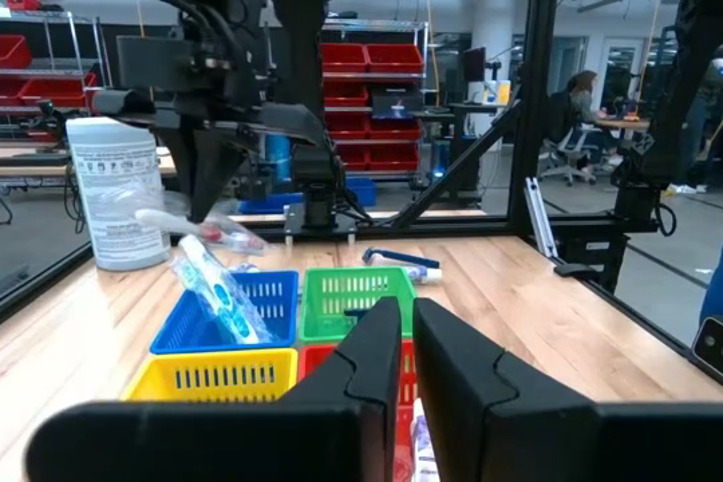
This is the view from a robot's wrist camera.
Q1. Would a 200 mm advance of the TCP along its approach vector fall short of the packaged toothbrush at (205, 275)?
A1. yes

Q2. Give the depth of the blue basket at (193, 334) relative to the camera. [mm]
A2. Depth: 394 mm.

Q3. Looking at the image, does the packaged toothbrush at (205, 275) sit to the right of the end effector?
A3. no

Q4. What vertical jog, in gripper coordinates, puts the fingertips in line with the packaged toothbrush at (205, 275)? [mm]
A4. It's 118 mm down in the gripper's frame.

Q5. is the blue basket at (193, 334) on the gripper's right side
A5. no

